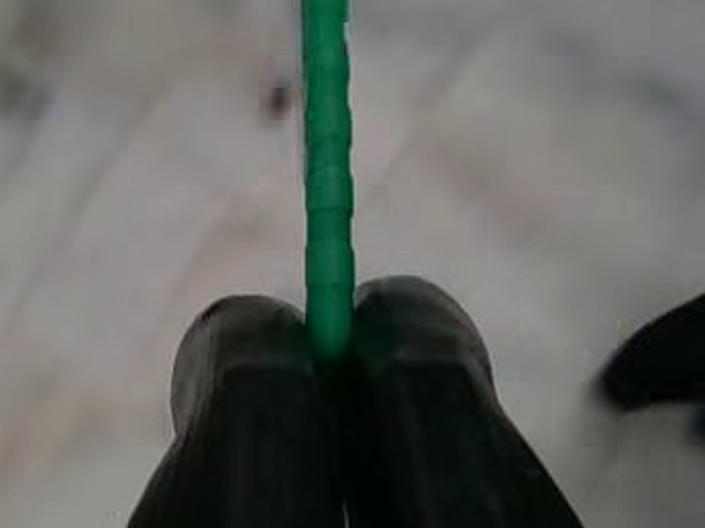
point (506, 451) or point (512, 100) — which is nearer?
point (506, 451)

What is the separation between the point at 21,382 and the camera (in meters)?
0.78

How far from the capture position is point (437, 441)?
6.5 centimetres

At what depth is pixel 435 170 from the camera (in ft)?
2.83

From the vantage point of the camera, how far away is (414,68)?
90.8 centimetres

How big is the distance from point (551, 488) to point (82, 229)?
0.83 meters

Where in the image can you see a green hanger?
[320, 58]

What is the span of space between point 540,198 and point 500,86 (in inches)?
5.31

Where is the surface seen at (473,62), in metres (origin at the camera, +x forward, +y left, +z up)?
(0.911, -0.130, 0.219)

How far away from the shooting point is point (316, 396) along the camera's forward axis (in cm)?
7.4

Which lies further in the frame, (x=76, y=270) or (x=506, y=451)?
(x=76, y=270)

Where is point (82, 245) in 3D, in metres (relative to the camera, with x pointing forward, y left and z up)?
(0.827, 0.280, 0.019)

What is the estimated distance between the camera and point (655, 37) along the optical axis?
3.005 ft

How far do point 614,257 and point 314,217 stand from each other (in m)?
0.79

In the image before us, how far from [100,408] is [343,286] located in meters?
0.74

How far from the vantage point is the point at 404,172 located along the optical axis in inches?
33.96

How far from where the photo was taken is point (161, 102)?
0.89 metres
